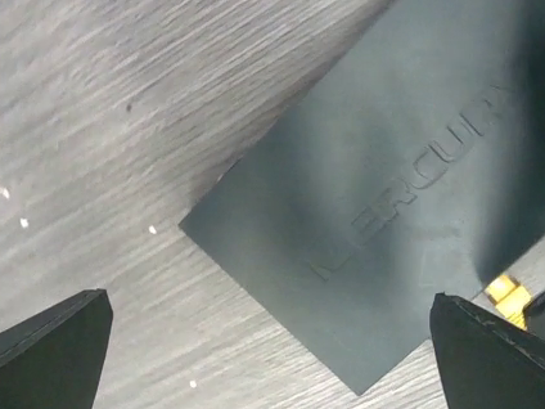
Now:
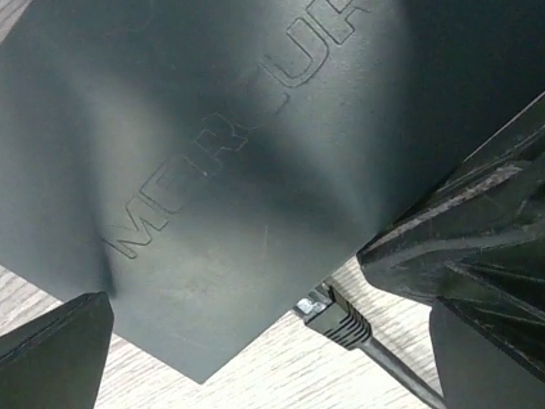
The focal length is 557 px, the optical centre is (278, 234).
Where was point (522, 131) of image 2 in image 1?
moved
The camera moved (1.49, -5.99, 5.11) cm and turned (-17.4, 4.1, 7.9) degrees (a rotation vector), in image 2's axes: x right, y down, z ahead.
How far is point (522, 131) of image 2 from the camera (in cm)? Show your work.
In image 1: it moved, so can't triangulate
Depth ≈ 11.8 cm
